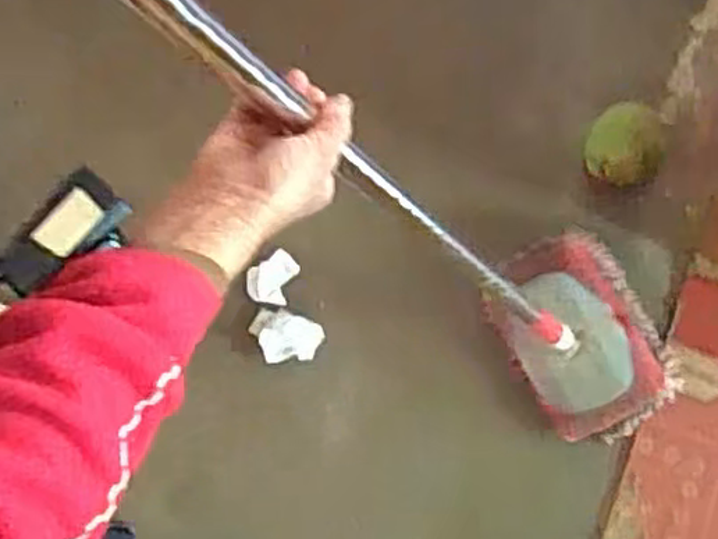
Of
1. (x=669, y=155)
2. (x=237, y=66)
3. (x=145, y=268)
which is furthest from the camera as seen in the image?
(x=669, y=155)

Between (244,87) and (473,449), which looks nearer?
(244,87)

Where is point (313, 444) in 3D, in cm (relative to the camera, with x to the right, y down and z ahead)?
(-6.6, 25.4, 132.3)

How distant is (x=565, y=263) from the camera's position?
49.74 inches

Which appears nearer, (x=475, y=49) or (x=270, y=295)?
(x=270, y=295)

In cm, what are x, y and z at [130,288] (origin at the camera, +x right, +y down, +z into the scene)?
(-10.8, 0.9, 43.1)

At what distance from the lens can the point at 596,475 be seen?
1249mm

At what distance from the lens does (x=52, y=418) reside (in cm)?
39.5

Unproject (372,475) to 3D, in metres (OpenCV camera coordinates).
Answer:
(0.019, 0.296, 1.311)

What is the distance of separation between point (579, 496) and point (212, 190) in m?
0.92

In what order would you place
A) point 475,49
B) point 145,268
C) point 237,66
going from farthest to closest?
1. point 475,49
2. point 237,66
3. point 145,268

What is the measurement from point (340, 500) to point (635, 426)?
431mm

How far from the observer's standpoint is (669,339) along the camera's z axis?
4.291 ft

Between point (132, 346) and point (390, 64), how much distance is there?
1.30m

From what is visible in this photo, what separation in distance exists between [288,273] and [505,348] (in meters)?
0.33

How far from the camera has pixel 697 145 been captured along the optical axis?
1.38 meters

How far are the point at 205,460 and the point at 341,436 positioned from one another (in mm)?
201

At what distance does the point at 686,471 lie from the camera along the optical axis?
1.28 metres

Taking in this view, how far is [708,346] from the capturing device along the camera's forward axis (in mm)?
1317

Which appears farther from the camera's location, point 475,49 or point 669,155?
point 475,49

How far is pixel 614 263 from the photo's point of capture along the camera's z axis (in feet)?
4.29

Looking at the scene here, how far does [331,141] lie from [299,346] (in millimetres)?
764

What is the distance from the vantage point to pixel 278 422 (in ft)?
4.36
